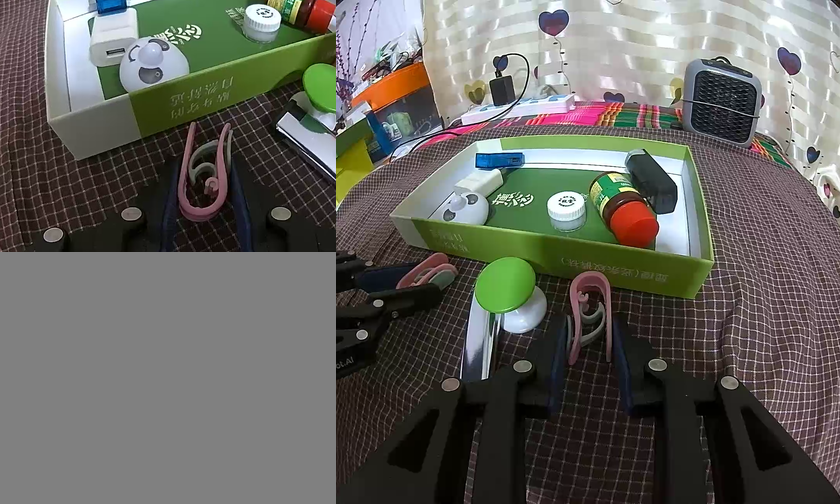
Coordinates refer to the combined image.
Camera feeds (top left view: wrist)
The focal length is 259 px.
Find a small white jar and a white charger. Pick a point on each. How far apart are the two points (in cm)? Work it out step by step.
Small white jar: pixel (261, 21), depth ~ 16.8 cm
White charger: pixel (113, 41), depth ~ 15.0 cm
Gap in the image plane ~ 9.6 cm
Depth gap = 16.8 - 15.0 = 1.8 cm
Total distance = sqrt(gap in the image plane**2 + depth gap**2) = sqrt(9.6**2 + 1.8**2) = 9.8 cm
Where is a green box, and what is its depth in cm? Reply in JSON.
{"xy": [245, 93], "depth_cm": 14.2}
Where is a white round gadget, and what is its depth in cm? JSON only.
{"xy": [152, 68], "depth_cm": 13.5}
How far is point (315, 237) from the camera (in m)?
0.062
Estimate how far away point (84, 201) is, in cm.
11.1
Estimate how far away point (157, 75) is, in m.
0.135
